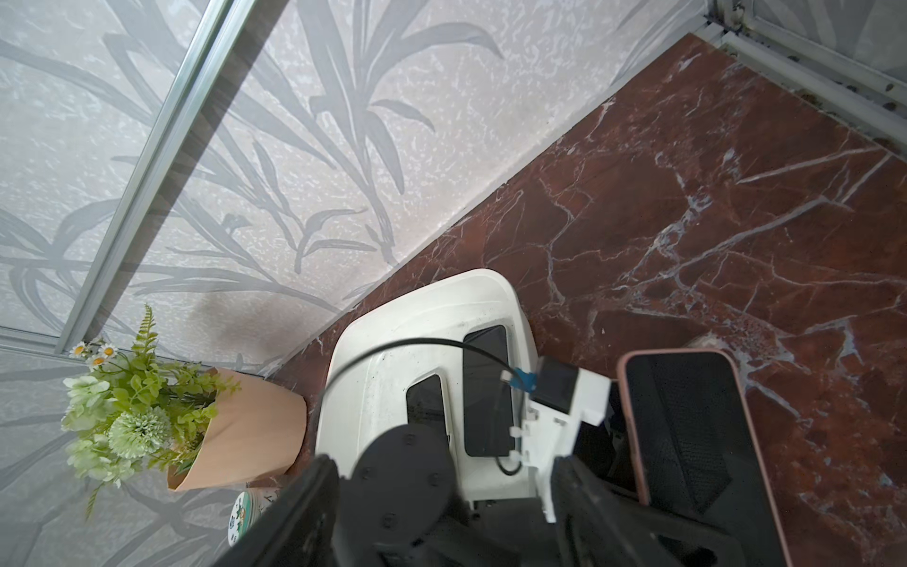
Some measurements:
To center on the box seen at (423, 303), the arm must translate left.
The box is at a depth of 46.2 centimeters.
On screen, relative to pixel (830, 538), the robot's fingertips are higher.
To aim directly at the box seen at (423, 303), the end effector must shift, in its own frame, down.
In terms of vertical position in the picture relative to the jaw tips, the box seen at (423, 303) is further up.
